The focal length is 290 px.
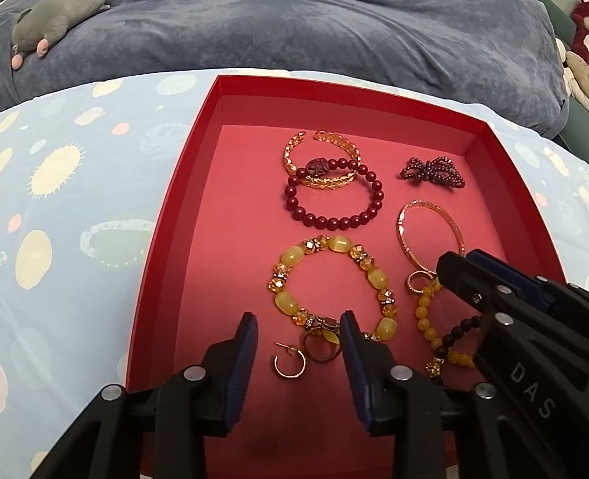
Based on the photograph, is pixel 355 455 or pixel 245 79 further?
pixel 245 79

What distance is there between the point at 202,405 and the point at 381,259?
139 millimetres

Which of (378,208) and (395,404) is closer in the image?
(395,404)

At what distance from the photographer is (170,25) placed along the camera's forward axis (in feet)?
1.753

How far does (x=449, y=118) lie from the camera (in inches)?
8.32

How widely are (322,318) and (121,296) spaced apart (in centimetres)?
11.7

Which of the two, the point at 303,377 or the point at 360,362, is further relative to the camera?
the point at 303,377

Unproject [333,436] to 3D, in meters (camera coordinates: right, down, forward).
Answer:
(0.020, 0.099, 0.119)

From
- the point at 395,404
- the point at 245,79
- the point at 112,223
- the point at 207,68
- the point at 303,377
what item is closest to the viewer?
the point at 395,404

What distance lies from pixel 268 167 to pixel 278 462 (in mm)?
188

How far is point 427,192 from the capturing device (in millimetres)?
212

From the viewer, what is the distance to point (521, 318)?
7.6 cm

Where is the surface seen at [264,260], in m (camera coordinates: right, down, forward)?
(-0.018, 0.012, 0.167)

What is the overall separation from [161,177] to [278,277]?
0.385 feet

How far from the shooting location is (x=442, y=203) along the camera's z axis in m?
0.208

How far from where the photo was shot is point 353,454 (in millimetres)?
114

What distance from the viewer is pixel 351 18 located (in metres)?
0.586

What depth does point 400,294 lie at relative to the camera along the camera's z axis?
0.164 m

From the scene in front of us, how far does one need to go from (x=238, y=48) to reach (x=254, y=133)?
52.5 centimetres

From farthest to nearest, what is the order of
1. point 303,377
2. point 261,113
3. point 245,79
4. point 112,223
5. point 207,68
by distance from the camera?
point 207,68, point 261,113, point 245,79, point 112,223, point 303,377

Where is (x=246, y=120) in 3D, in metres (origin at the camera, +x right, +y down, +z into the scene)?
(-0.040, -0.098, 0.223)

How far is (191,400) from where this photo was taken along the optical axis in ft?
0.216
